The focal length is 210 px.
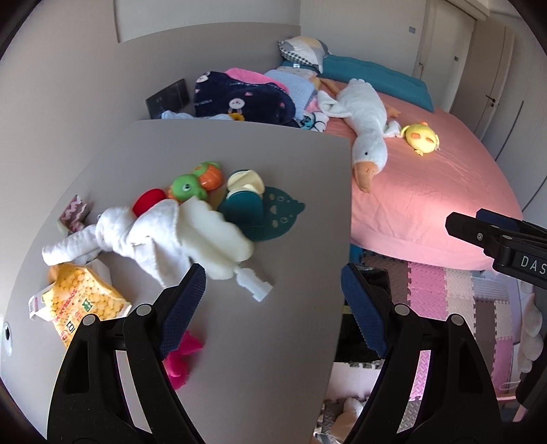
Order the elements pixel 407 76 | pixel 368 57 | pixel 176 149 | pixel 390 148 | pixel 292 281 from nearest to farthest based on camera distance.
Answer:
pixel 292 281, pixel 176 149, pixel 390 148, pixel 407 76, pixel 368 57

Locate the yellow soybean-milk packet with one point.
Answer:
(80, 309)

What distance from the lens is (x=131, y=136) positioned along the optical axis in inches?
13.86

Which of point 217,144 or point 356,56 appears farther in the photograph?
point 356,56

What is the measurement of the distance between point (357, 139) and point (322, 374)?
774 mm

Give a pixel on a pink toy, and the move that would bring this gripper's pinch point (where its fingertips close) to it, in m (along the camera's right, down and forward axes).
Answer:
(179, 358), offset (-0.071, 0.072, -0.010)

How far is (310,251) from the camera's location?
203mm

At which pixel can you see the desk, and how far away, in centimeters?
(239,358), 14.0 centimeters

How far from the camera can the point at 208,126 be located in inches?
13.94

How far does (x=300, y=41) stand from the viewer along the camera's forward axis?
4.235 ft

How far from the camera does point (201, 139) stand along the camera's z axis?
1.067ft

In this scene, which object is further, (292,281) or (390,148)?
(390,148)

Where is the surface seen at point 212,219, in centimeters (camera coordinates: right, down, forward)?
(-5.4, 0.2, 17.9)

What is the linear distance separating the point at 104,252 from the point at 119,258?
0.029m

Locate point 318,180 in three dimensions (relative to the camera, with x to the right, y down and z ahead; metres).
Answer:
(0.057, -0.048, 0.266)

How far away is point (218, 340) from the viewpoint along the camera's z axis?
5.82 inches

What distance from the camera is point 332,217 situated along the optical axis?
9.03 inches

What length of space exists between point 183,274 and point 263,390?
12.0cm

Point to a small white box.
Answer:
[36,304]

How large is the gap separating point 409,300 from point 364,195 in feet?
1.992

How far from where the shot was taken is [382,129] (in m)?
0.836
